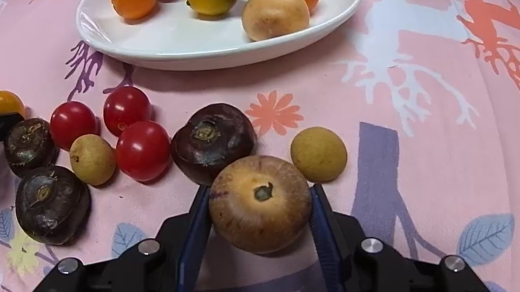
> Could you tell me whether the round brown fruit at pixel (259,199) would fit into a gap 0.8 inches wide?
No
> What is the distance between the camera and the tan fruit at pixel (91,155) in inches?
Approx. 4.8 inches
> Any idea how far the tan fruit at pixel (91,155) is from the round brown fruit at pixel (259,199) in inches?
Approx. 3.4 inches
